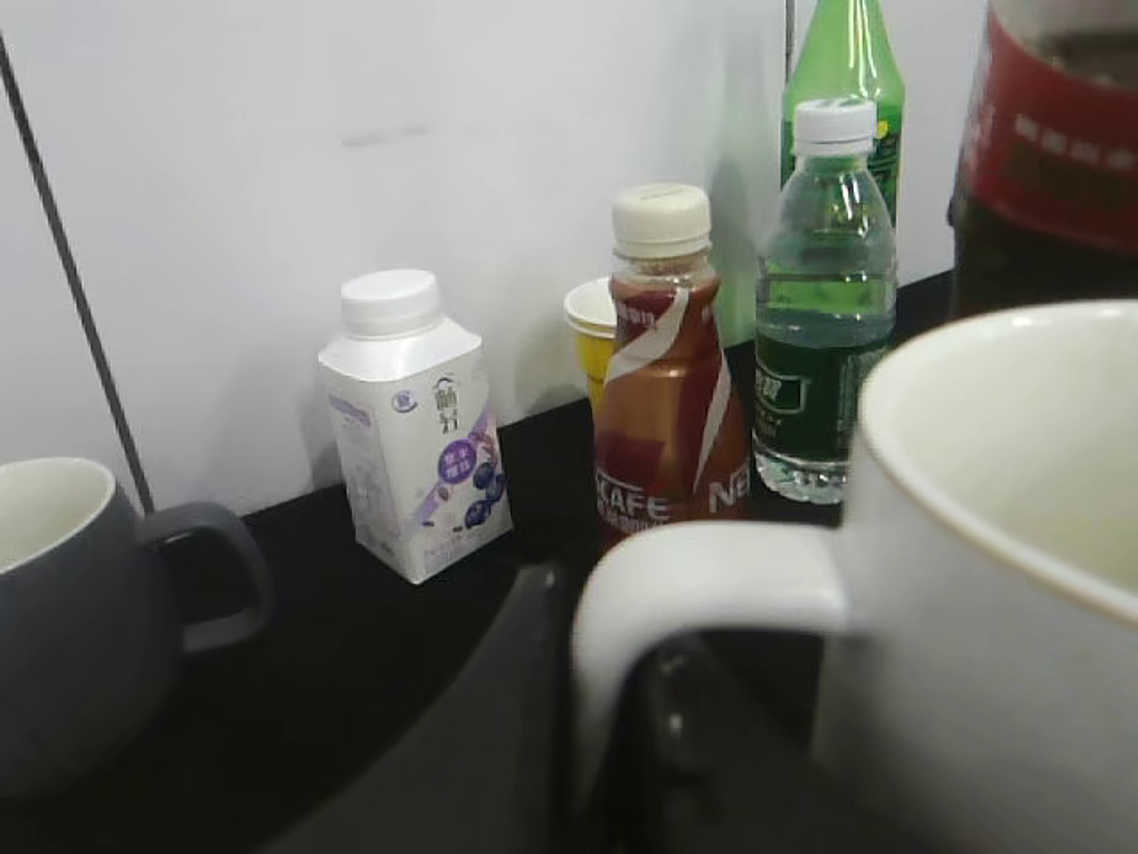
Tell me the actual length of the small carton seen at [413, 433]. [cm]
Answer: 12.5 cm
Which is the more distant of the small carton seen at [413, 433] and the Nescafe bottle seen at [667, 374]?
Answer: the small carton
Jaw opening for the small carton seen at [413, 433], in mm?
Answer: 66 mm
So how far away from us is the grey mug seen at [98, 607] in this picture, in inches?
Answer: 10.7 in
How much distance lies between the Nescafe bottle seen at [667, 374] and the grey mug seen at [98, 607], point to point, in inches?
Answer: 7.6 in
